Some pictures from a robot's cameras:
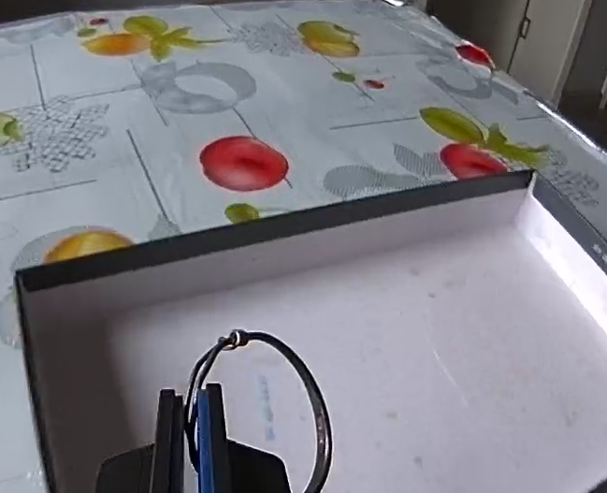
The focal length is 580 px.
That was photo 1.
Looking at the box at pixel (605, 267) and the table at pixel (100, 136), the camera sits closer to the box.
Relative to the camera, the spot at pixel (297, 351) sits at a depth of 25.2 centimetres.
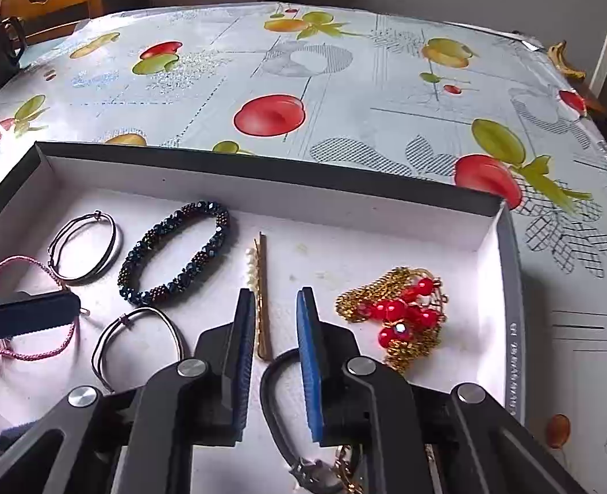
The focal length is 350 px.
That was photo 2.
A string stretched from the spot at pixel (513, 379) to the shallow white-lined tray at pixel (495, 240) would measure 7.0 centimetres.
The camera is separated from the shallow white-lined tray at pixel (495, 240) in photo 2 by 15.2 centimetres.
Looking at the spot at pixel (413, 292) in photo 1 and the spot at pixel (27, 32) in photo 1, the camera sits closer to the spot at pixel (413, 292) in photo 1.
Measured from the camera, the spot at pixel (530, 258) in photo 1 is 33.0 centimetres away.
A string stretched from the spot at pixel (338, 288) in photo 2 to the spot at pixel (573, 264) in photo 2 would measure 14.9 centimetres.
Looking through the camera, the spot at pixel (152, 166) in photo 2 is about 18.4 centimetres away.
